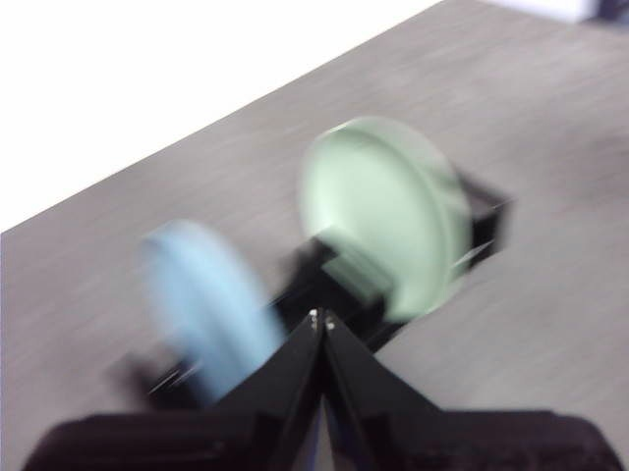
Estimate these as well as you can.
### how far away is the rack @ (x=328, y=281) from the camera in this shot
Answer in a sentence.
The rack @ (x=328, y=281) sits about 17.8 inches away.

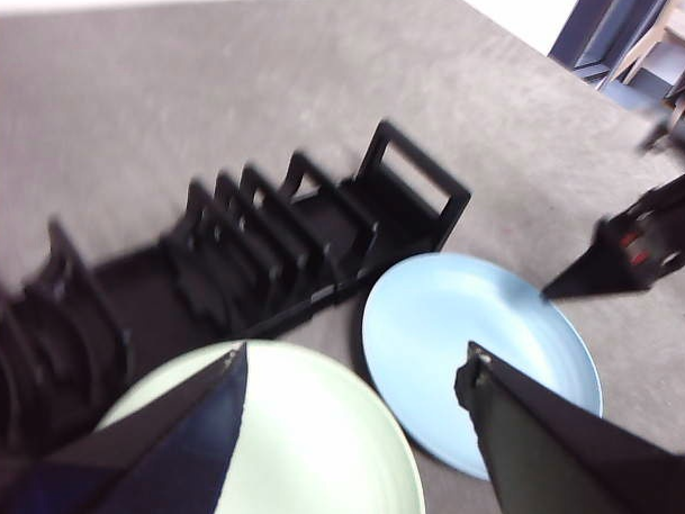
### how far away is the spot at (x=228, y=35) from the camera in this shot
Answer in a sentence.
The spot at (x=228, y=35) sits about 27.4 inches away.

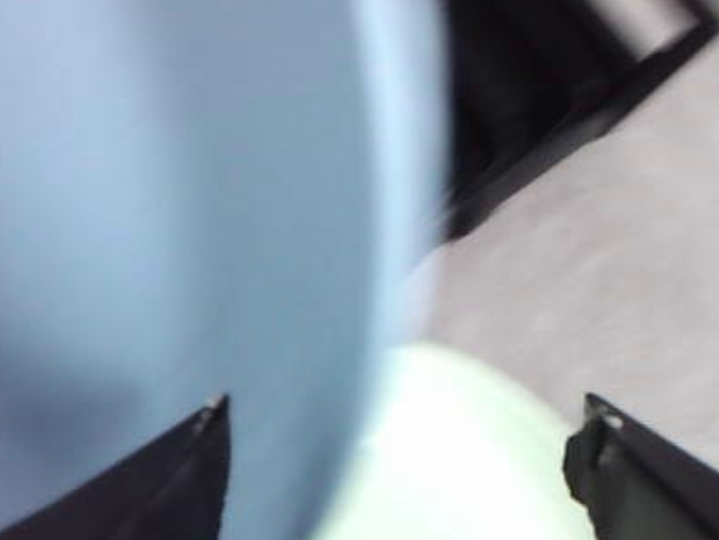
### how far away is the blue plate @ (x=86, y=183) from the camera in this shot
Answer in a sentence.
The blue plate @ (x=86, y=183) sits about 6.3 inches away.

